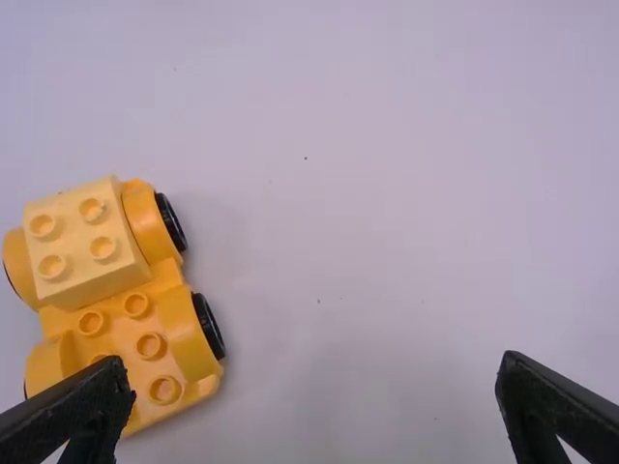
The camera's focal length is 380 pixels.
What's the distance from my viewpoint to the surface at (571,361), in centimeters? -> I'd say 16.1 centimeters.
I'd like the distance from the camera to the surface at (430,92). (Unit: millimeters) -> Estimated at 220 millimeters.
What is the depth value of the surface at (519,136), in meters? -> Looks like 0.210 meters.
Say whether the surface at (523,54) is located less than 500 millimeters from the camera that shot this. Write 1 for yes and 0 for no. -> 1
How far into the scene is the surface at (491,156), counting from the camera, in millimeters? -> The depth is 203 millimeters.
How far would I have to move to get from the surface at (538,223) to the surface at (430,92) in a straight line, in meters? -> Roughly 0.095 meters in a straight line.
